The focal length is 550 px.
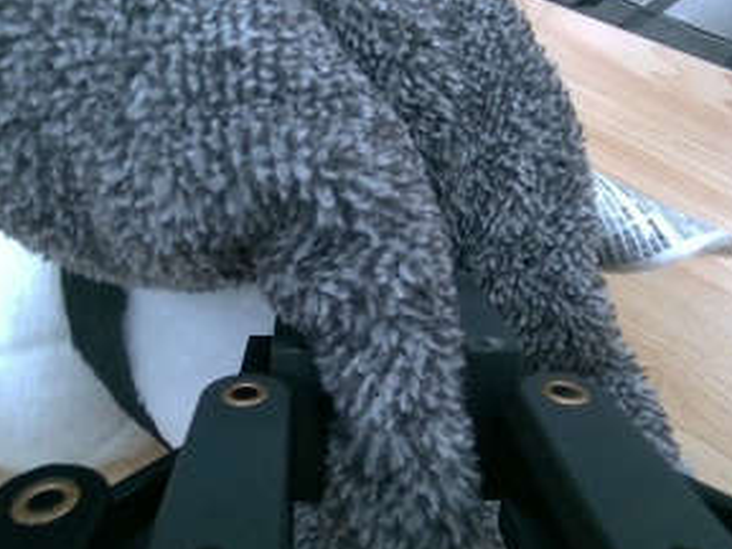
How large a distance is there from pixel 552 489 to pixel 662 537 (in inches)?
0.48

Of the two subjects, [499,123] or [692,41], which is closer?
[499,123]

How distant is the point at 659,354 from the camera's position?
0.706 feet

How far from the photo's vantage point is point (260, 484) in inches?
2.24

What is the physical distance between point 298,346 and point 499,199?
47mm

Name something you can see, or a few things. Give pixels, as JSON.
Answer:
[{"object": "printed tag", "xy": [651, 230]}]

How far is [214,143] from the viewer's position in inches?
2.92

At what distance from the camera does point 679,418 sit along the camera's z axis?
201mm

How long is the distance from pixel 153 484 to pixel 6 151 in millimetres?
51

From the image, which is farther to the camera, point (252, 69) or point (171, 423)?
point (171, 423)

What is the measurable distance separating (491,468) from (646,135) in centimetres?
25.4

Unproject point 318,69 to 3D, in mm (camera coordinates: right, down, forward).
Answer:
(-7, -29, 77)

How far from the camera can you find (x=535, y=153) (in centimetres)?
10.3

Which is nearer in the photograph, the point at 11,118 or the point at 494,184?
the point at 11,118

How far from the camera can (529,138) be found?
0.335ft

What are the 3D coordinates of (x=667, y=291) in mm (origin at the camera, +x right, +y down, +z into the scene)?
(121, 7, 231)

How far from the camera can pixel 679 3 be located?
1443 millimetres

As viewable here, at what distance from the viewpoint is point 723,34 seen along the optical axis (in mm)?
1360
